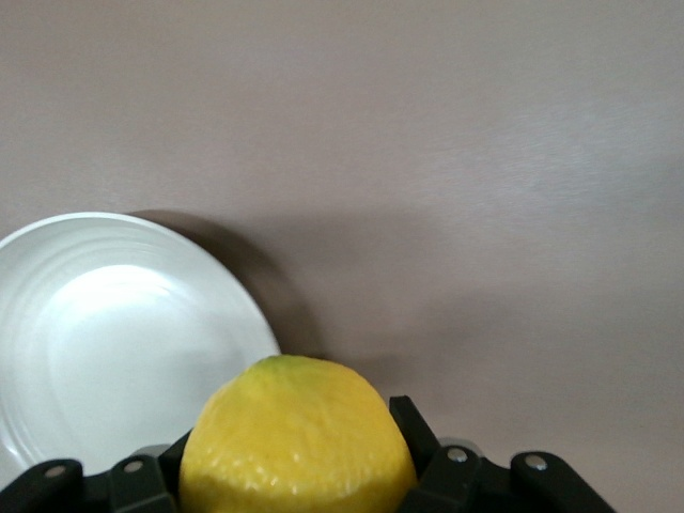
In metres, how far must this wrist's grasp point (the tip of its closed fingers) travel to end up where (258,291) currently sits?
0.078

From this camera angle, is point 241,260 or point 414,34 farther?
point 241,260

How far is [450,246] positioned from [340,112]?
0.085 m

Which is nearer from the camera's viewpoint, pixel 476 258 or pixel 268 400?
pixel 268 400

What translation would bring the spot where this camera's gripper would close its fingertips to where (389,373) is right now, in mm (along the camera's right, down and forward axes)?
(34, 0, 51)

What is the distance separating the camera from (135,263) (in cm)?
21.9

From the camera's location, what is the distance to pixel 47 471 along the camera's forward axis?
10.2cm

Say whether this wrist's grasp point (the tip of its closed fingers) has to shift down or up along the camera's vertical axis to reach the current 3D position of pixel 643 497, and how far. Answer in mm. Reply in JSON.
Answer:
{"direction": "down", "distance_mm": 60}

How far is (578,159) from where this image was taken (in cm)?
19.1

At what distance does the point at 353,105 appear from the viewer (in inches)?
7.92

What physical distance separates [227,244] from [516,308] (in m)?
0.151

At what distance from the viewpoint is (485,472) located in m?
0.108

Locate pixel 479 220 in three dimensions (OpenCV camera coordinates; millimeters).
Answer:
(65, -18, 200)

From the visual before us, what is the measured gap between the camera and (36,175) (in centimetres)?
22.8

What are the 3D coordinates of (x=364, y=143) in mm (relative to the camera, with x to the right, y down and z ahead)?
(10, -56, 203)

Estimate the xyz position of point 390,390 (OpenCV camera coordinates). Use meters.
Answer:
(0.024, 0.069, 0.216)

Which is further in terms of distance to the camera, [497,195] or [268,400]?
[497,195]

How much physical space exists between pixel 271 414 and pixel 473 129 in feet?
0.519

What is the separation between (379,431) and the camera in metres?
0.107

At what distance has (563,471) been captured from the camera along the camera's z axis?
0.101 meters

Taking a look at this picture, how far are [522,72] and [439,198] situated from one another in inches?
2.68

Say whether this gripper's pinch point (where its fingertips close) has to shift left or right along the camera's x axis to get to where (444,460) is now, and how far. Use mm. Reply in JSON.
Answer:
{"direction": "right", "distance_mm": 37}

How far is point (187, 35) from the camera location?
20.7 centimetres

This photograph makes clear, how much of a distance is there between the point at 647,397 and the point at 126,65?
1.018ft

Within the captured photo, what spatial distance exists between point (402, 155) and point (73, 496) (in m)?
0.175
